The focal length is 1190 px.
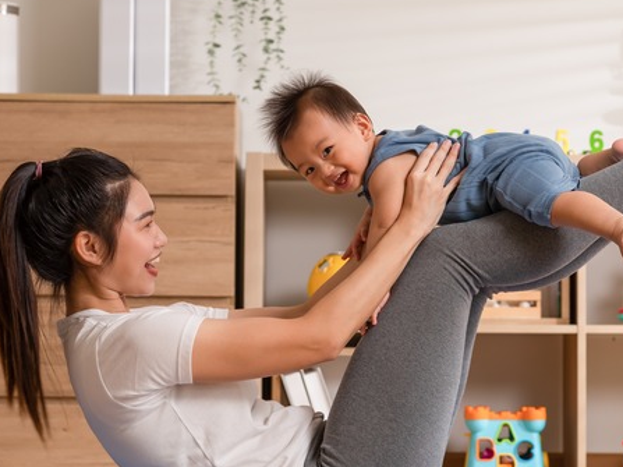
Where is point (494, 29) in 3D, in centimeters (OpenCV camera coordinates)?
(59, -66, 384)

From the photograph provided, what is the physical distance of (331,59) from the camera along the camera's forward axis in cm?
382

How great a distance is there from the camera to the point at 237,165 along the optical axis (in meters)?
3.58

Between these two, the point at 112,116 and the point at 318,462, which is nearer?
the point at 318,462

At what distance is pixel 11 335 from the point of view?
1.68 meters

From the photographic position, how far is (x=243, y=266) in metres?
3.54

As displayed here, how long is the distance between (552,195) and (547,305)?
217 cm

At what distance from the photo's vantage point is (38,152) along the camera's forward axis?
3486mm

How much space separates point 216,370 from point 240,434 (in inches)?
5.0

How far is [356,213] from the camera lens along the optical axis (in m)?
3.84

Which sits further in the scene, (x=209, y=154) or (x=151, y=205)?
(x=209, y=154)

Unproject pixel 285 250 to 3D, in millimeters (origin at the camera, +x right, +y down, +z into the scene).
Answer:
(-85, 54, 3846)

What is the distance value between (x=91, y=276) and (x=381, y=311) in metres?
0.42

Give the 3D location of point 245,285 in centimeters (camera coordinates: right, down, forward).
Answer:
(-19, 15, 345)

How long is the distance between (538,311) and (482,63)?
2.79 ft

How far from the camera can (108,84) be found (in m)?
3.52

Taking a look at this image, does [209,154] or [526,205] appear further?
[209,154]

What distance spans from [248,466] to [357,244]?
0.52m

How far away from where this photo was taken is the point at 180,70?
151 inches

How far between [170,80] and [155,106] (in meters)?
0.39

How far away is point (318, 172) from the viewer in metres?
2.03
